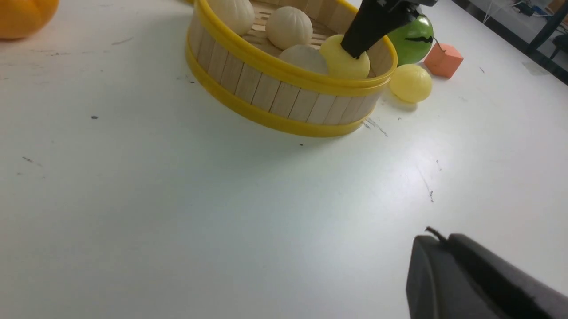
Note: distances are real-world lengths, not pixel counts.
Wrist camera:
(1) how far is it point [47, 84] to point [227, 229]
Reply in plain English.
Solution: Roughly 18.8cm in a straight line.
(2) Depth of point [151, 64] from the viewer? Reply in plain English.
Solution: Around 38.4cm.
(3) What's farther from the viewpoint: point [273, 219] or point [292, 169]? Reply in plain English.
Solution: Point [292, 169] is further.
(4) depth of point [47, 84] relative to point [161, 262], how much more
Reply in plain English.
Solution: 7.0cm more distance.
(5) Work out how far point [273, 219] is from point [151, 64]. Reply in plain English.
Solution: 19.8cm
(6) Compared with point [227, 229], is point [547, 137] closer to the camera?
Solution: no
